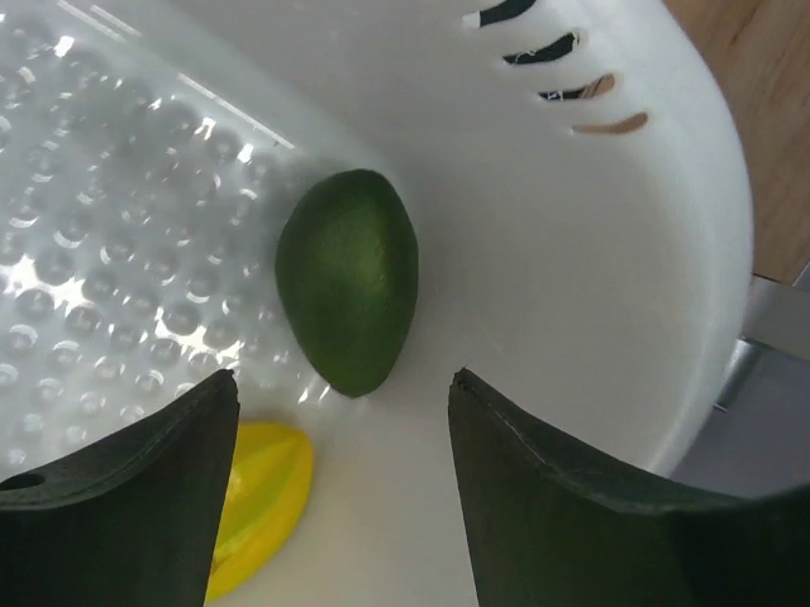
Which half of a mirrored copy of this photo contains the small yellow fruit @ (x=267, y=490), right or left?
right

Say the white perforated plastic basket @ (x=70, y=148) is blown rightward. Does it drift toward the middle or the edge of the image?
the middle

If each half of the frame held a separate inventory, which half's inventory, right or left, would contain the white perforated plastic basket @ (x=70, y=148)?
left

